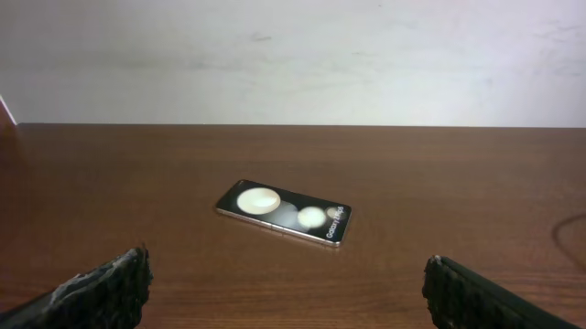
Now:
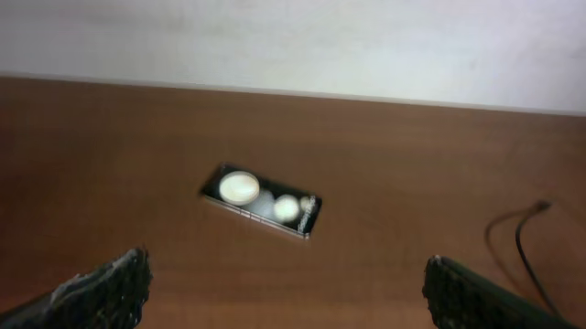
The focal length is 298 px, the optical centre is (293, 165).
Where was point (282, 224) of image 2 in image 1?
[308, 232]
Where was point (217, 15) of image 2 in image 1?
[235, 52]
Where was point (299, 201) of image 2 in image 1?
[326, 211]
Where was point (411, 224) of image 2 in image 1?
[457, 228]
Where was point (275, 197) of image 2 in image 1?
[298, 209]
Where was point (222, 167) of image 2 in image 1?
[239, 184]
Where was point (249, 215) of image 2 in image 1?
[270, 226]
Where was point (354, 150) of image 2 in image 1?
[379, 166]
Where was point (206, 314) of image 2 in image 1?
[221, 328]
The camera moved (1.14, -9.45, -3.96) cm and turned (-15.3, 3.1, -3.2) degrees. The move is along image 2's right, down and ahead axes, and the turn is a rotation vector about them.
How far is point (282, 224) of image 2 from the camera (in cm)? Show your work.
In image 1: (308, 232)
Lens distortion: small
Corrected for the turn = (308, 232) rotated by (15.3, -3.1, 3.2) degrees = (290, 152)
Parallax in y = 152 − 224 = -72 px
Pixels from centre = 152 − 165 = -13 px
Depth = (focal length × move down − pixels from centre × move ahead) ÷ parallax = (298 × (-9.45) − (-13) × (-3.96)) ÷ (-72) = (-2816.1 − 51.48) ÷ (-72) = -2867.58 ÷ (-72) = 39.8 cm
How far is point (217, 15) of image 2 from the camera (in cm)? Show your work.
In image 1: (235, 52)
Lens distortion: small
Corrected for the turn = (235, 52) rotated by (15.3, -3.1, 3.2) degrees = (217, -59)
Parallax in y = -59 − 15 = -74 px
Pixels from centre = -59 − 165 = -224 px
Depth = (focal length × move down − pixels from centre × move ahead) ÷ parallax = (298 × (-9.45) − (-224) × (-3.96)) ÷ (-74) = (-2816.1 − 887.04) ÷ (-74) = -3703.14 ÷ (-74) = 50.0 cm
